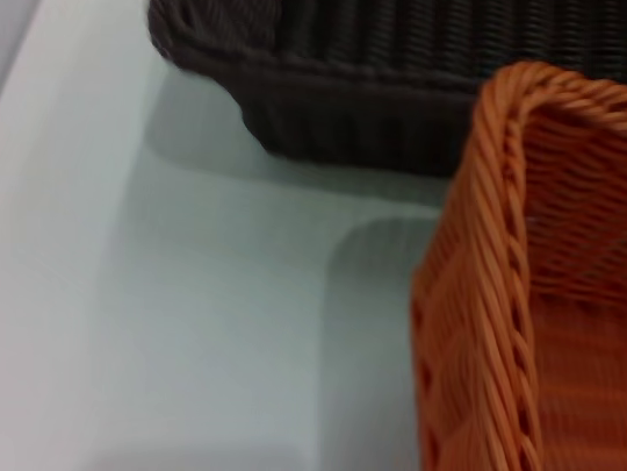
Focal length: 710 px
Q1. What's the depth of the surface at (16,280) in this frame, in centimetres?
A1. Close to 39 centimetres.

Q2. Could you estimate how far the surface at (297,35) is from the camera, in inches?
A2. 19 inches.

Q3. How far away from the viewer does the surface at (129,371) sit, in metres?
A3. It's about 0.37 metres away.

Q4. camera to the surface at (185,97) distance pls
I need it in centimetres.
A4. 44 centimetres or so.

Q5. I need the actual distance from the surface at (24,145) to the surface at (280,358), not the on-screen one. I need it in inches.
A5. That's roughly 8 inches.

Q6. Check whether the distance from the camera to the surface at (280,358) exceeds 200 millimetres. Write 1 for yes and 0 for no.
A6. 1

